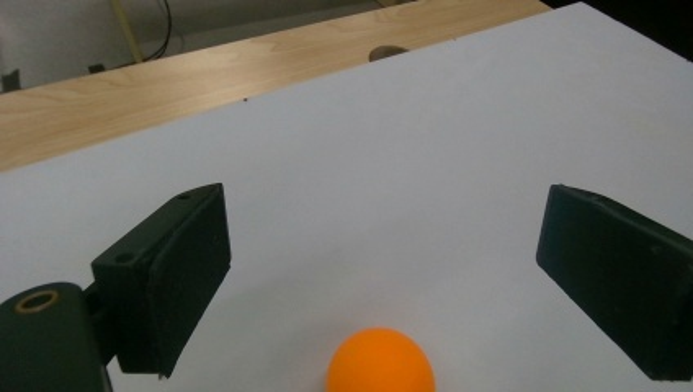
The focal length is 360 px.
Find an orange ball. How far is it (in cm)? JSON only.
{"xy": [378, 363], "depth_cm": 12.1}
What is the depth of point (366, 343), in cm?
12.8
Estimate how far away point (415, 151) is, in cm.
23.3
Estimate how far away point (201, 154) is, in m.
0.214
